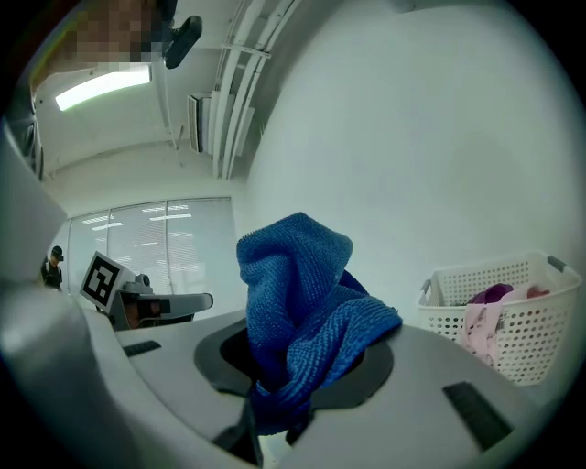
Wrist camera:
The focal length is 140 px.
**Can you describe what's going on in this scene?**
A gripper is holding up a bunched blue cloth in a bright room with white walls. A white basket with some fabric in it sits to the right, and there is a black-and-white square marker on a device to the left. Windows with blinds and a person in dark clothing can be seen in the background.

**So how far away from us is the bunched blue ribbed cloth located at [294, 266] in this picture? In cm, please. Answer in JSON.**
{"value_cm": 7.3}

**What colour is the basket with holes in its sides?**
White, with grey handles

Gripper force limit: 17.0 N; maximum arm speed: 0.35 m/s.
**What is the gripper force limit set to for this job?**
17.0 N

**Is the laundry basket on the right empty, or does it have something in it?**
It has some fabric items in it, with one piece hanging over the side.

